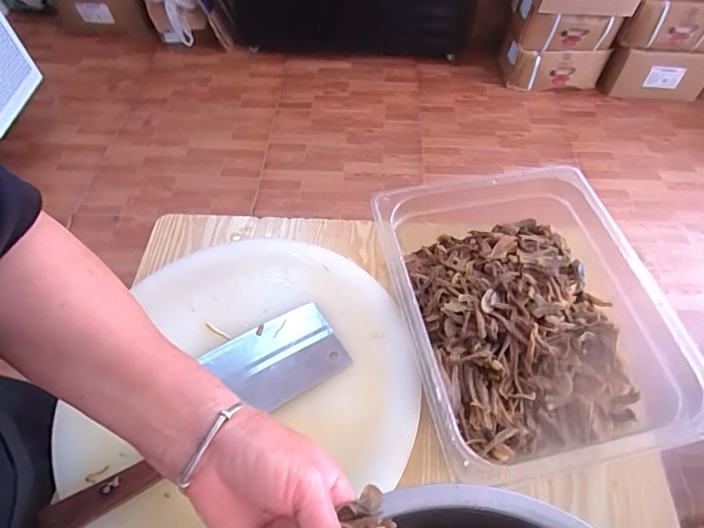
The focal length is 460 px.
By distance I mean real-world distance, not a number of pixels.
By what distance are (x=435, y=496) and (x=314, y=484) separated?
11.6 centimetres

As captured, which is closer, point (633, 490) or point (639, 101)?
point (633, 490)

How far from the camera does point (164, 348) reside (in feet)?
1.04

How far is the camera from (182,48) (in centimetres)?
209.6

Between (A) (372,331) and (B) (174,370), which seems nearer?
(B) (174,370)

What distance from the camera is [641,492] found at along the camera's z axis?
42.4 centimetres

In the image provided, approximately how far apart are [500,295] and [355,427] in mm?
205

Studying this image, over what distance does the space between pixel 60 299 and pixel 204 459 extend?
0.454ft

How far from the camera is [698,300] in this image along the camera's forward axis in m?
1.35

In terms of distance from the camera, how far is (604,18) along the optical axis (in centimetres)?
180.1

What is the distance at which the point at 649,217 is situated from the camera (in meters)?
1.53

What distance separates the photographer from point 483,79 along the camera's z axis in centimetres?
198.7

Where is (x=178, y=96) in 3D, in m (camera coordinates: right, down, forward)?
(-0.728, -0.704, 1.961)

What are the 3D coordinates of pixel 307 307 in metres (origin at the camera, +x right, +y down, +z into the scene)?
(-0.052, 0.051, 0.538)

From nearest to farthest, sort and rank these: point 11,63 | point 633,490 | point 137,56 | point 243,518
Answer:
point 243,518
point 633,490
point 11,63
point 137,56

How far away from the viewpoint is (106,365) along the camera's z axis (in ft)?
0.99

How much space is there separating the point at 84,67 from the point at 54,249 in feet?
7.25

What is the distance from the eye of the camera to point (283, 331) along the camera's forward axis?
0.51 meters

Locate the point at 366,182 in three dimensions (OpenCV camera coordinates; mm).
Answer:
(56, -299, 1663)

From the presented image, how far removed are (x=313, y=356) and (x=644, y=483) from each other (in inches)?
13.77

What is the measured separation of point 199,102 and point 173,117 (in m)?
0.12

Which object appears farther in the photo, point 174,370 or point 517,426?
point 517,426

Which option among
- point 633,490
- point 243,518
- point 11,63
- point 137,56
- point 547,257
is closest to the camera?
point 243,518
